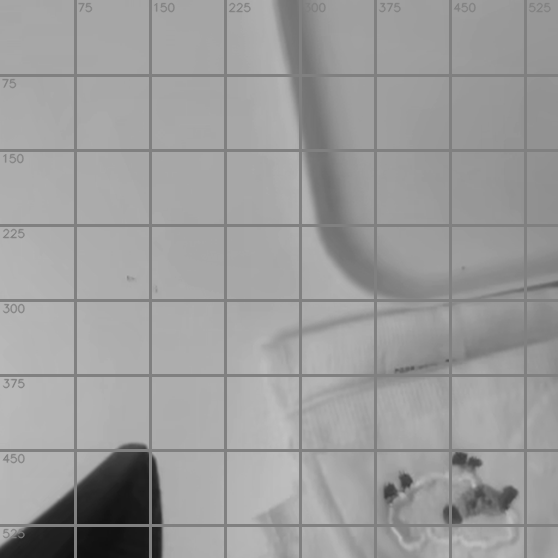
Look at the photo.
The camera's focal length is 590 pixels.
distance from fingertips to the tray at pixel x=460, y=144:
14 centimeters
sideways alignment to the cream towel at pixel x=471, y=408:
right 5 centimeters
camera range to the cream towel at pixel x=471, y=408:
22 centimeters
